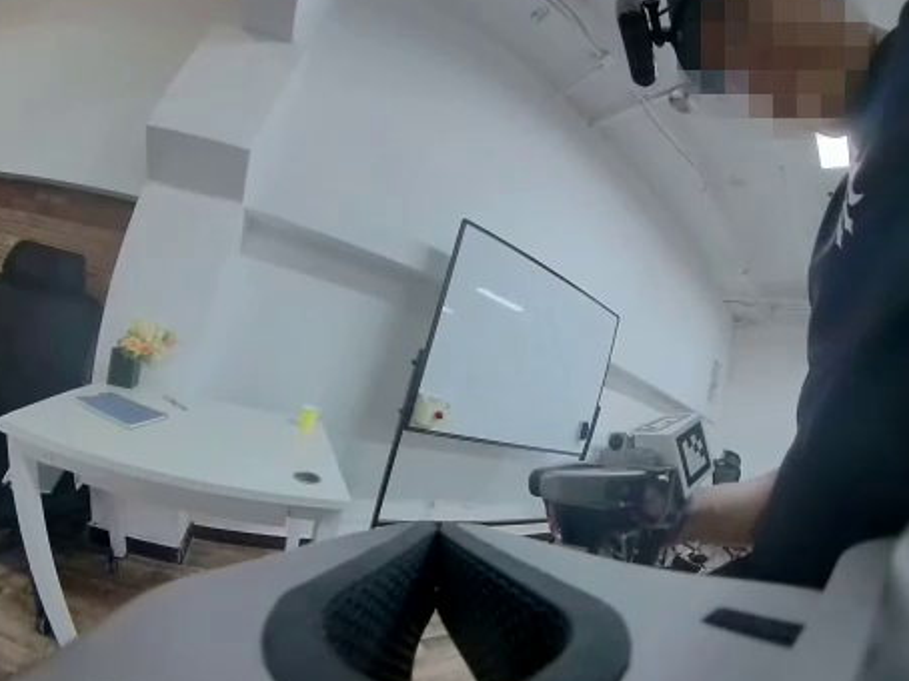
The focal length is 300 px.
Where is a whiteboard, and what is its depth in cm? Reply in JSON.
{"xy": [521, 341], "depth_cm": 134.9}
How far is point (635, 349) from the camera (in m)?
2.072
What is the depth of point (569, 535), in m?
0.260
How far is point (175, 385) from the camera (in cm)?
88.4
